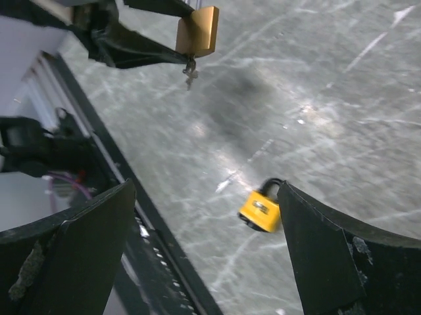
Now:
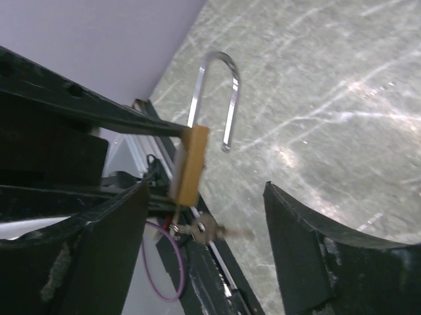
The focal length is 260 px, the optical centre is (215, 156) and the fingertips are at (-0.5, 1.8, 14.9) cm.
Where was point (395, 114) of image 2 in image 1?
[283, 59]
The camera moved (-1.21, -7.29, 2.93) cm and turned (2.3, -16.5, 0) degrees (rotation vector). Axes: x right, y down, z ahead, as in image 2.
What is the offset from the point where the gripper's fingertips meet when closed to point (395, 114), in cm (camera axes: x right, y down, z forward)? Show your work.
In image 1: (283, 59)
Lens distortion: small
Without the rotation = (283, 59) rotated by (-2.3, 16.5, 0) degrees = (370, 59)
Disparity in y = 59 - 114 = -55 px
Pixels from centre = 59 - 156 = -97 px
Depth = (focal length × move down - pixels from centre × move ahead) / disparity = (260 × (-7.29) - (-97) × 2.93) / (-55) = (-1895.4 - (-284.21)) / (-55) = -1611.19 / (-55) = 29.3 cm
Right of the camera ≈ 20.7 cm
Down from the camera ≈ -4.8 cm
From the fingertips = (right, down, depth) - fingertips = (20.7, -4.8, 29.3) - (-0.5, 1.8, 14.9) = (21.2, -6.6, 14.4) cm
If I closed now, would that point be between the fingertips? no
